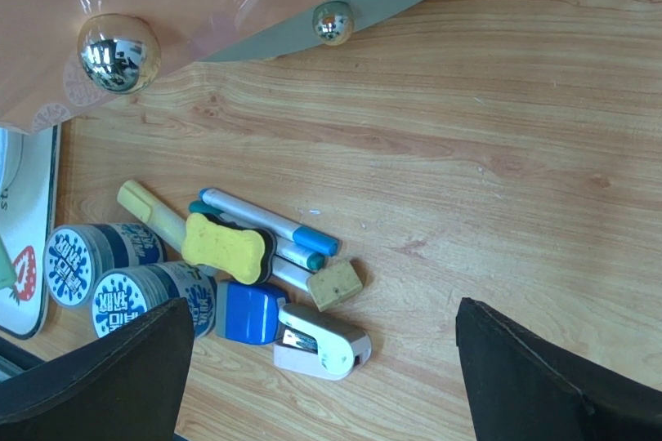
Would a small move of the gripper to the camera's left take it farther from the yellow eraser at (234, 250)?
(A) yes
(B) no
B

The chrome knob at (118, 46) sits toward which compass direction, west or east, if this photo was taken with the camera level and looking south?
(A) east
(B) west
A

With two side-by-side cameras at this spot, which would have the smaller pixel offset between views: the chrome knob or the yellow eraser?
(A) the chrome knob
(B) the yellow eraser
B

